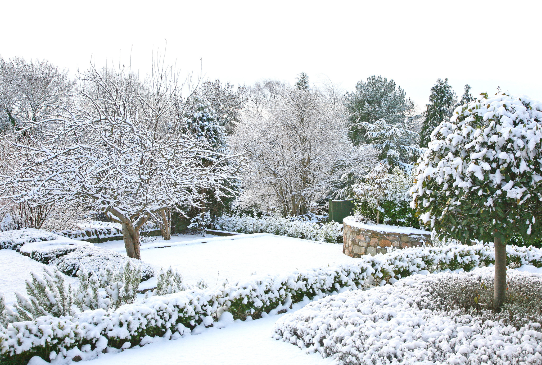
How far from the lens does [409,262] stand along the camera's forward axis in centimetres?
540

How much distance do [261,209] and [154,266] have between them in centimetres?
980

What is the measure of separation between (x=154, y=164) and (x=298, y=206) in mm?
9042

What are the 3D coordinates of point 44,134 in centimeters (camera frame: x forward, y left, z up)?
(742, 500, 105)

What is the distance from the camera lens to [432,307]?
3570 millimetres

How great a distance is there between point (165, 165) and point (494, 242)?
5.22m

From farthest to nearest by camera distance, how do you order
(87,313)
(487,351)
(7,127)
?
(7,127) → (87,313) → (487,351)

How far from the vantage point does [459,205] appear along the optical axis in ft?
10.9

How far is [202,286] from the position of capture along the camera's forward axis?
13.7ft

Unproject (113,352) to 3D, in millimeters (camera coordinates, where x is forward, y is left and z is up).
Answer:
(3105, 1455, -1566)

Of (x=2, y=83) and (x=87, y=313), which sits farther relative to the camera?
(x=2, y=83)

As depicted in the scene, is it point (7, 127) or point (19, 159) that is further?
point (7, 127)

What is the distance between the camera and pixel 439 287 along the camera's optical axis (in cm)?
412

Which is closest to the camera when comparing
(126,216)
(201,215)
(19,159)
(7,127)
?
(126,216)

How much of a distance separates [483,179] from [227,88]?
64.9 feet

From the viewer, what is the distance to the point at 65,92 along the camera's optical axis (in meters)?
16.9

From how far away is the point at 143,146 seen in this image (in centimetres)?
611

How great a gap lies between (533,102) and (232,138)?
44.7ft

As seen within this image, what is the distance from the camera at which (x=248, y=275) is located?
603 centimetres

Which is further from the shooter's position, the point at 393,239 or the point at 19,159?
the point at 19,159

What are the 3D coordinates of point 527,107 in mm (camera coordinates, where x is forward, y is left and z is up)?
(3422, -2601, 761)

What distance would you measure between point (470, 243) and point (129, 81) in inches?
256

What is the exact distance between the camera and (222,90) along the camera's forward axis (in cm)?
2105
